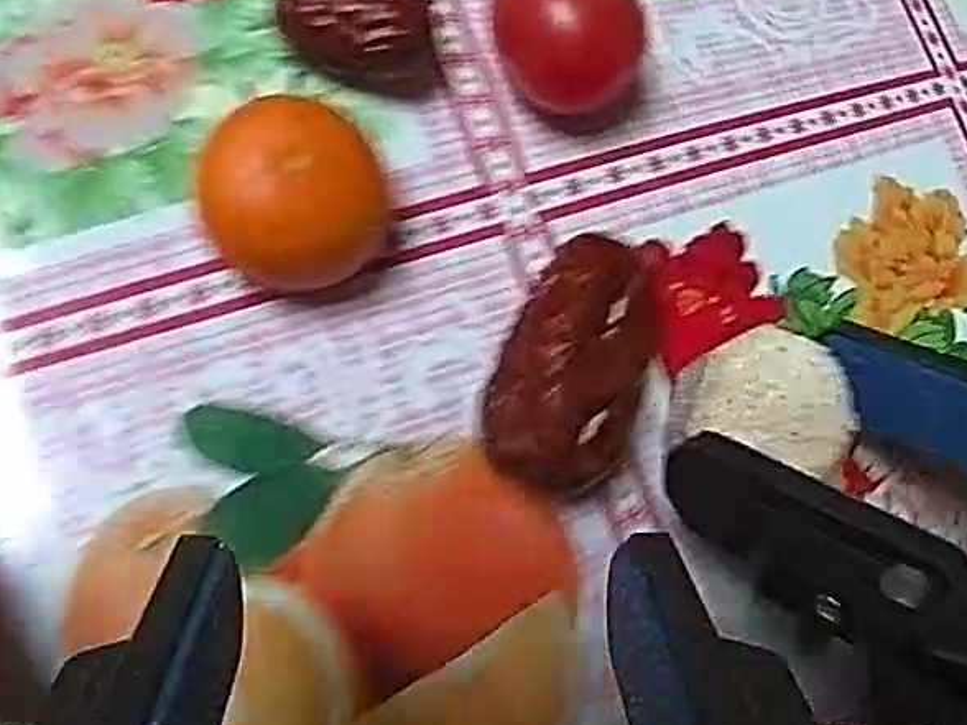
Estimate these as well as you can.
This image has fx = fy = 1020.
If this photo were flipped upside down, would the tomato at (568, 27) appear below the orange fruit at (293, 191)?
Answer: Yes
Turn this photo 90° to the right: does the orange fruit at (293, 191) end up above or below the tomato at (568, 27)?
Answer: Above
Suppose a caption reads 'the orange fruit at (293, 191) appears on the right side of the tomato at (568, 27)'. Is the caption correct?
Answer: No
